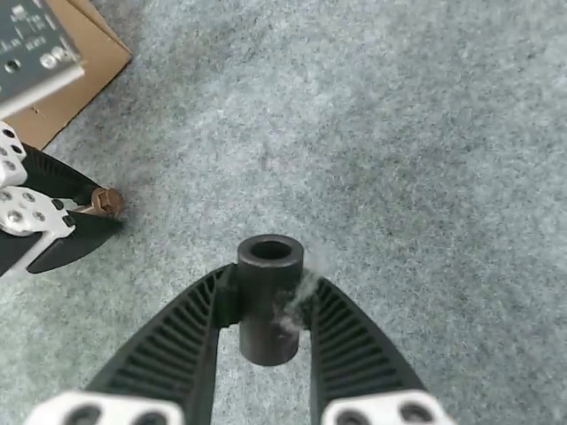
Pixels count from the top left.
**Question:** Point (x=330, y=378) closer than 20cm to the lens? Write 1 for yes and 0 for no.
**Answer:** 1

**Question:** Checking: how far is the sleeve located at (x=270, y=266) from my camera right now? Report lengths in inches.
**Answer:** I'd say 4.5in.

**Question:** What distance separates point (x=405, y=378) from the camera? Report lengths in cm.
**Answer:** Depth: 8.3cm.

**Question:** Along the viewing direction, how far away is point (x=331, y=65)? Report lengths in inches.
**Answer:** Somewhere near 8.9in.

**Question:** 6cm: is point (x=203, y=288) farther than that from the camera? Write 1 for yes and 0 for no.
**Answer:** 1

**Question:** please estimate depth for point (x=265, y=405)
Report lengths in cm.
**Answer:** Roughly 20.1cm from the viewpoint.

